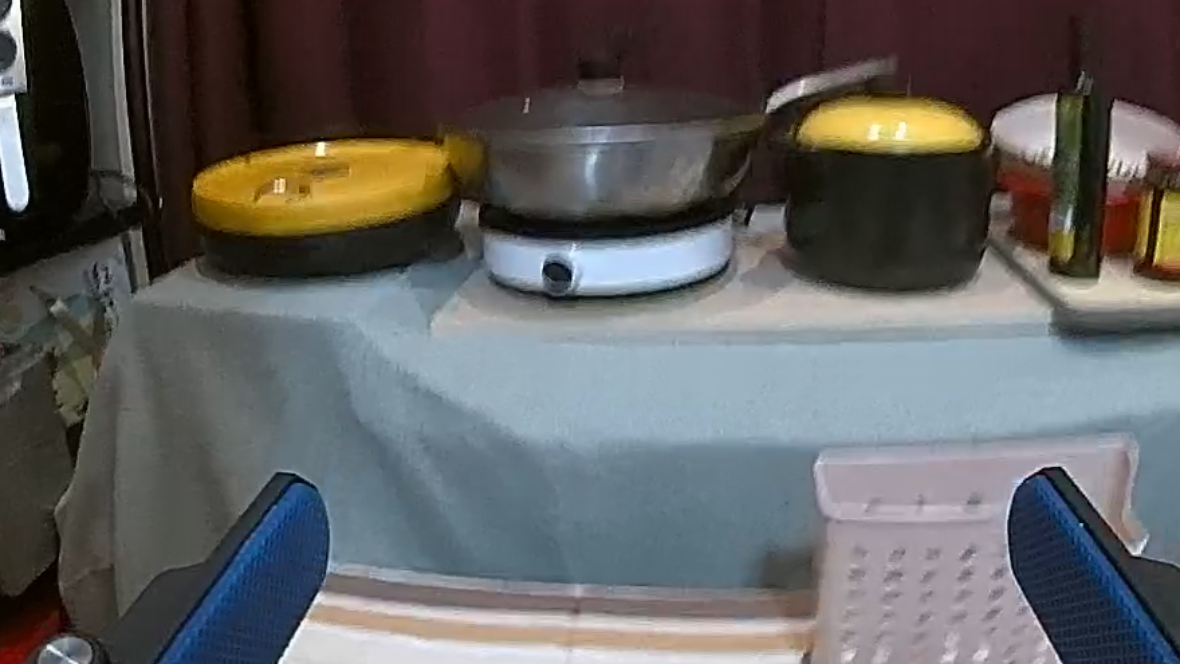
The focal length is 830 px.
Would you say the black pot seen at x=888, y=203 is wider than 4 inches? Answer in JSON. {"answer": true}
From the camera's point of view, is the blue-grey cloth or the white perforated basket farther away? Answer in JSON. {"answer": "blue-grey cloth"}
